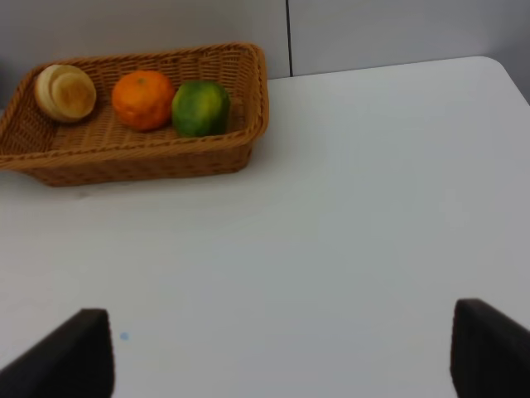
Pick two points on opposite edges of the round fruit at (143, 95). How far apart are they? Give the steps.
Actual size ≈ 6.9 cm
Opposite edges: (143, 70), (143, 130)
Size in pixels = 130 − 70 = 60 px
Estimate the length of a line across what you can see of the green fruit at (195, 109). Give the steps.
Actual size ≈ 6.2 cm
Opposite edges: (172, 109), (228, 109)
Size in pixels = 228 − 172 = 56 px
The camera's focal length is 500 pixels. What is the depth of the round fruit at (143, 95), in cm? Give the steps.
Distance = focal length × actual size / size in pixels = 500 × 6.9 / 60 = 57.5 cm
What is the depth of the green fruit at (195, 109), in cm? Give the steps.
Distance = focal length × actual size / size in pixels = 500 × 6.2 / 56 = 55.4 cm
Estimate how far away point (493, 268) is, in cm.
44.3
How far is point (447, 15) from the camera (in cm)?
62.5
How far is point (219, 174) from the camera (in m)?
0.559
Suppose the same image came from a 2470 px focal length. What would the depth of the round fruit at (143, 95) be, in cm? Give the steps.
Distance = focal length × actual size / size in pixels = 2470 × 6.9 / 60 = 284.1 cm
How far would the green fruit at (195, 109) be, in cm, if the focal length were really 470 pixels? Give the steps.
Distance = focal length × actual size / size in pixels = 470 × 6.2 / 56 = 52.0 cm
